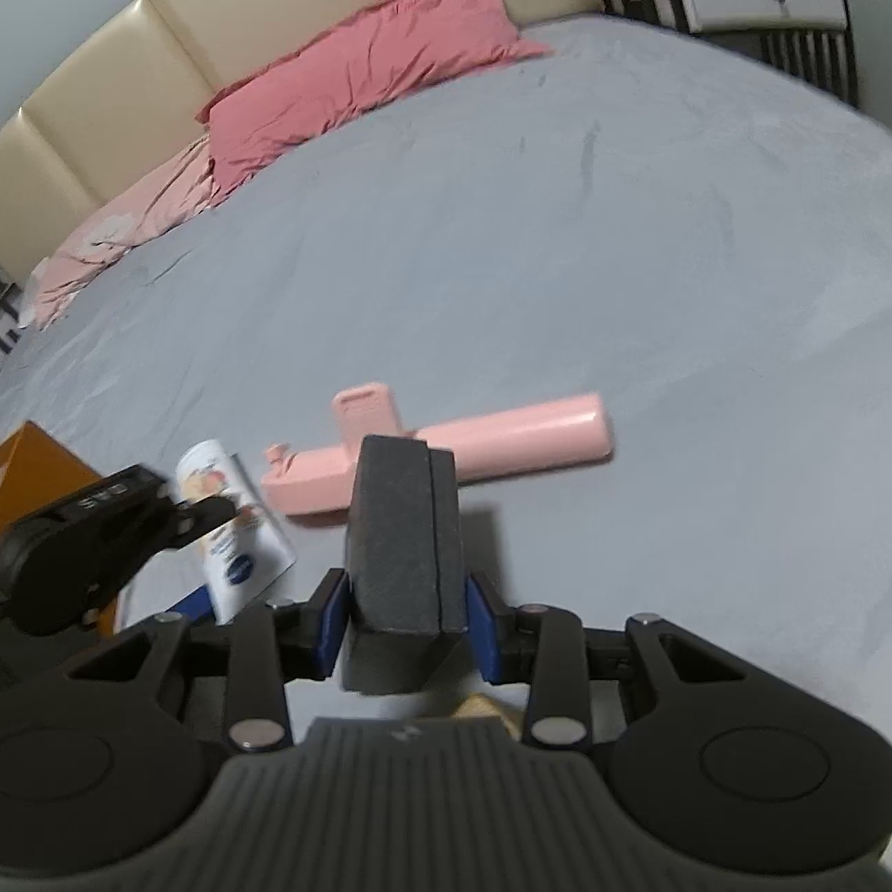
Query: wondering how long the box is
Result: 79 mm.
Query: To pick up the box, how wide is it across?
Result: 32 mm.
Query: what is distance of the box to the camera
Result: 139 mm.
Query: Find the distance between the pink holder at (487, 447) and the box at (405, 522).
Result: 90 mm.
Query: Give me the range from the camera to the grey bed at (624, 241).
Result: 295 mm.
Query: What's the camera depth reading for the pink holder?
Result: 219 mm.
